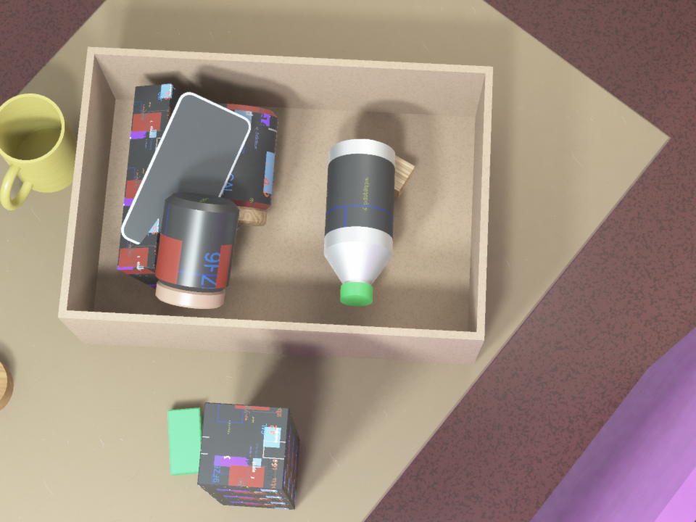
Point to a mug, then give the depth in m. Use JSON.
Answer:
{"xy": [33, 140], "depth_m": 1.402}

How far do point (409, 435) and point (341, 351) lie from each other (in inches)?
4.14

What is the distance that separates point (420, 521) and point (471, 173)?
85.5cm

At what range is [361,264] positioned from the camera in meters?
1.275

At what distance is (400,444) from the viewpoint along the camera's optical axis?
1.326m

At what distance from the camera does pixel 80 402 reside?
1.339 m

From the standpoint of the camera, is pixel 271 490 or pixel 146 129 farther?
pixel 146 129

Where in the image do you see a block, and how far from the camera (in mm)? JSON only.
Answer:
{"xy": [185, 440], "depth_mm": 1311}

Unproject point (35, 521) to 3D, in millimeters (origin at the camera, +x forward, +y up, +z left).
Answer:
(1311, -246, 296)

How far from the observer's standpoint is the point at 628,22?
2.297 m

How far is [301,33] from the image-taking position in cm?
143.3

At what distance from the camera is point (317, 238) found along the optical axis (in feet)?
4.511

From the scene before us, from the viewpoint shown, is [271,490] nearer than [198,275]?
Yes

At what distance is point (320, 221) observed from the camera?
137.9cm

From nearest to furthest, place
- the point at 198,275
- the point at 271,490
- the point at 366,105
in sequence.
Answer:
the point at 271,490 < the point at 198,275 < the point at 366,105

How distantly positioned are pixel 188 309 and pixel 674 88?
1189 mm

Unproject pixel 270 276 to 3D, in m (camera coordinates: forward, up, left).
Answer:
(1.366, -0.015, 0.076)

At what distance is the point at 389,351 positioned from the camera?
1308mm

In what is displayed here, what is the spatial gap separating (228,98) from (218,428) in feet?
1.328
